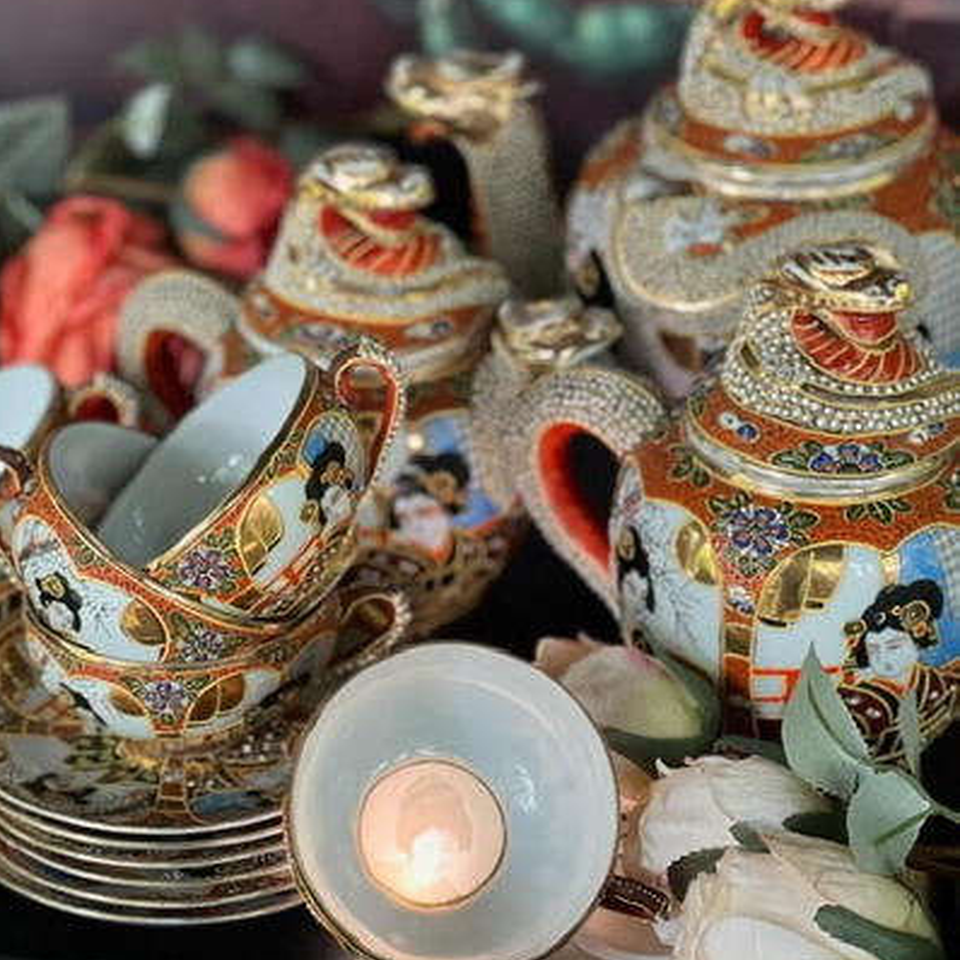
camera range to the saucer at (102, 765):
1.2 meters
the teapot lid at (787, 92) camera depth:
1.3 meters
